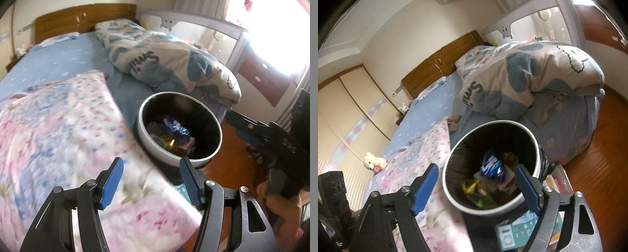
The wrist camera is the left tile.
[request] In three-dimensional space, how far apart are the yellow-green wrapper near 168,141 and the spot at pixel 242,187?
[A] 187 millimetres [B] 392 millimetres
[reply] A
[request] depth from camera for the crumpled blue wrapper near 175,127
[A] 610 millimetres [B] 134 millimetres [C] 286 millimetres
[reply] C
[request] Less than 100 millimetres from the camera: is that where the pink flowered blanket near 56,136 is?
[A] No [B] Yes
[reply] A
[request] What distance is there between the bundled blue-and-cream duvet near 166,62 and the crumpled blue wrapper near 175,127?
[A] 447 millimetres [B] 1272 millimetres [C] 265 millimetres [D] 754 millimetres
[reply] C
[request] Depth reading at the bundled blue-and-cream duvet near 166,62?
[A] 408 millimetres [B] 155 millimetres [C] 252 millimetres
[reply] A
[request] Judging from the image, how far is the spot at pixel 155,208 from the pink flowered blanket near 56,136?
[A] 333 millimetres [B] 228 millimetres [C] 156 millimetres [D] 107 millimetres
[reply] B
